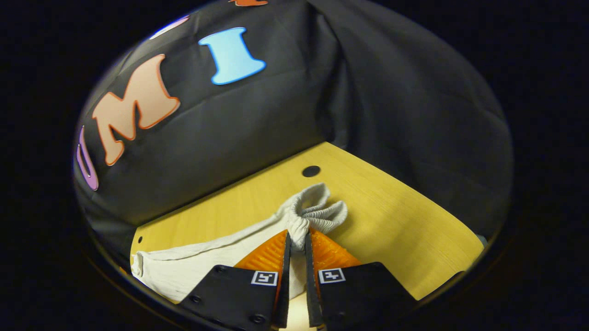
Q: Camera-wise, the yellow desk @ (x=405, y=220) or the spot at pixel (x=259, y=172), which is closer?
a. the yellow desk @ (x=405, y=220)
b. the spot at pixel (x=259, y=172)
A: a
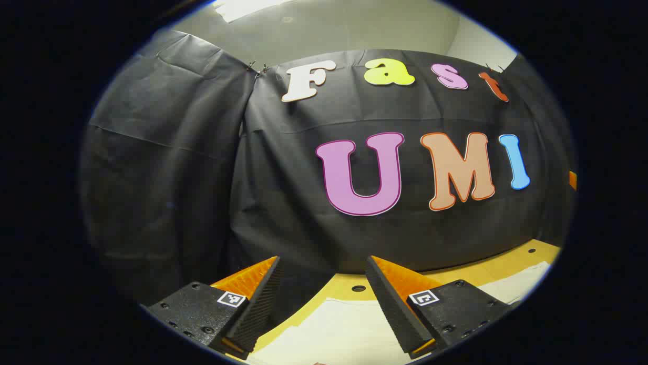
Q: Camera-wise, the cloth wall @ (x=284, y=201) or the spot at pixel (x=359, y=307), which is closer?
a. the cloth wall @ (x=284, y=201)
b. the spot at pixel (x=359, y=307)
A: b
